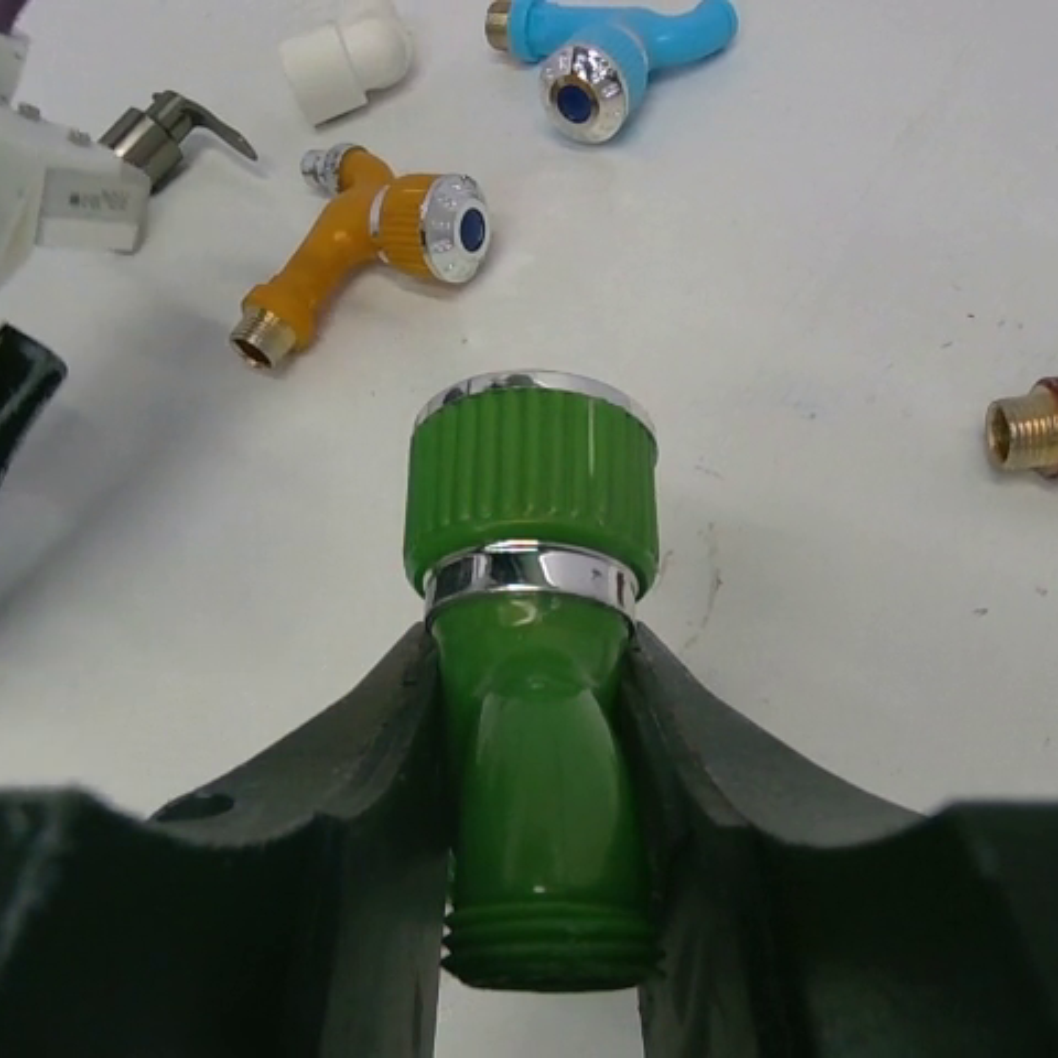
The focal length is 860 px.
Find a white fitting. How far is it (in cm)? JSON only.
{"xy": [353, 56], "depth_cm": 37.7}
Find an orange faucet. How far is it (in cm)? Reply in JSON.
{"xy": [422, 225], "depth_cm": 29.9}
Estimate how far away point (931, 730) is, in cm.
21.3
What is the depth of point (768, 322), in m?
0.288
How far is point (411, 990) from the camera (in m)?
0.084
